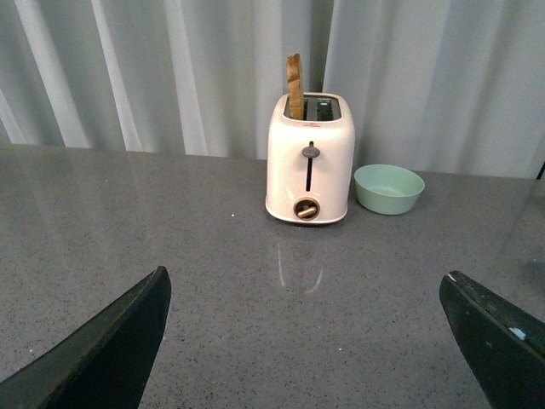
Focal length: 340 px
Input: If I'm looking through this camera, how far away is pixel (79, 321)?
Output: ~15.2 in
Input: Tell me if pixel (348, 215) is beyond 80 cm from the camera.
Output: no
